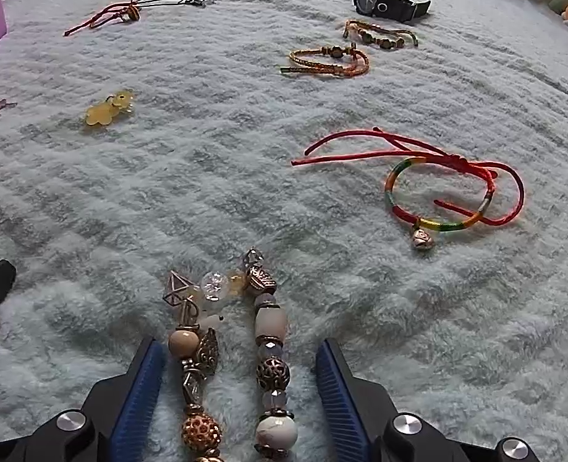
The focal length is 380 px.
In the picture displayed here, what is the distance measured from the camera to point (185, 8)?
36.3 cm

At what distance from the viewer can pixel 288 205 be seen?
0.154 meters

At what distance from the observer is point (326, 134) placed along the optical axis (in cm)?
18.9

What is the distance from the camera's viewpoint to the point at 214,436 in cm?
8.9

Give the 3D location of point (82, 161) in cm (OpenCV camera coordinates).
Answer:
(-9.9, -3.7, 16.9)

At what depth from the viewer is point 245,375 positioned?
4.21 inches

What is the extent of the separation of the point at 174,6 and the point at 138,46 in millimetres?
137

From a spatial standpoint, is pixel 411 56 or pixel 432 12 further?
pixel 432 12

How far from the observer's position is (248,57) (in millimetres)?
253

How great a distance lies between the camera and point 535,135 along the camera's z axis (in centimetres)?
22.4

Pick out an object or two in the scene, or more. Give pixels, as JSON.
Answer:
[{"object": "red string bracelet", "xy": [441, 196]}, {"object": "beaded bracelet", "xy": [229, 385]}]

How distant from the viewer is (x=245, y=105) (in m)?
0.206

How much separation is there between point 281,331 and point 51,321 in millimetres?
79

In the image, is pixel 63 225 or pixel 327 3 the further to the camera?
pixel 327 3

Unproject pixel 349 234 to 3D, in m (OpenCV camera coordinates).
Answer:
(0.025, 0.001, 0.146)

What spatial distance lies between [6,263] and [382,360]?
14.2 centimetres

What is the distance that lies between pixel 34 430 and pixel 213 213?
103 millimetres

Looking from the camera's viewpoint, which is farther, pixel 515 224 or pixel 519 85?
pixel 519 85
